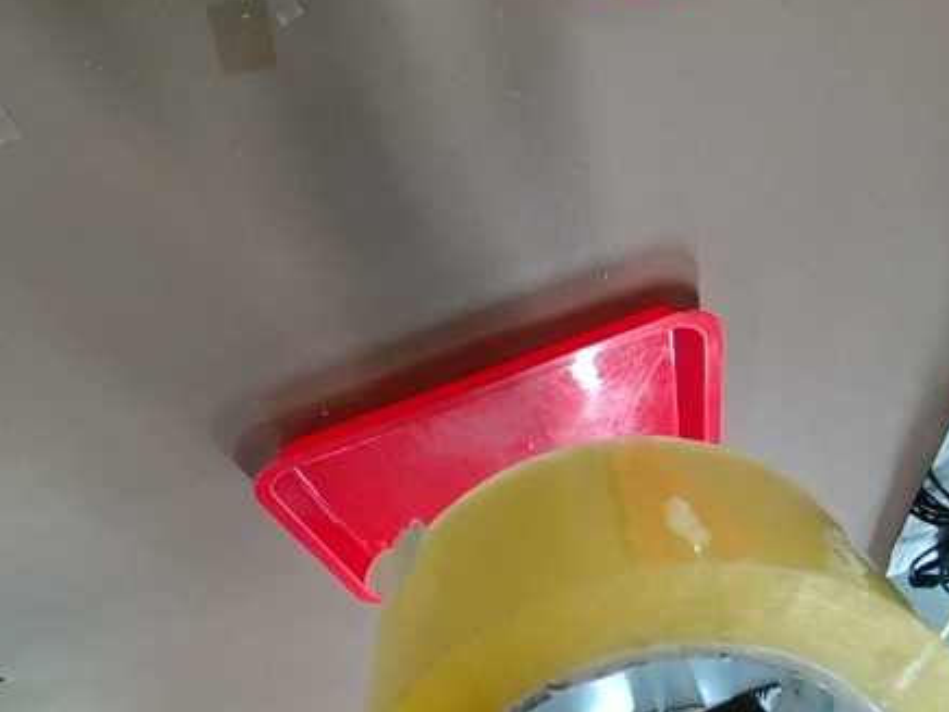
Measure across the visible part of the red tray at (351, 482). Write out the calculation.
Real size ≈ 33.4 cm
Edge pixels: (298, 538), (722, 338)
Size in pixels = sqrt((722 - 298)^2 + (538 - 338)^2) = 469 px
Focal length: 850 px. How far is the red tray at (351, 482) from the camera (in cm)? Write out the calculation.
Depth = focal length * real size / size in pixels = 850 * 33.4 / 469 = 60.5 cm
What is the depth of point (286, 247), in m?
0.441
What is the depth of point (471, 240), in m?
0.468
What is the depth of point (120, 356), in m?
0.476
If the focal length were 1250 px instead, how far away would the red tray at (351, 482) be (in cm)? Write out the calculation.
Depth = focal length * real size / size in pixels = 1250 * 33.4 / 469 = 89.0 cm
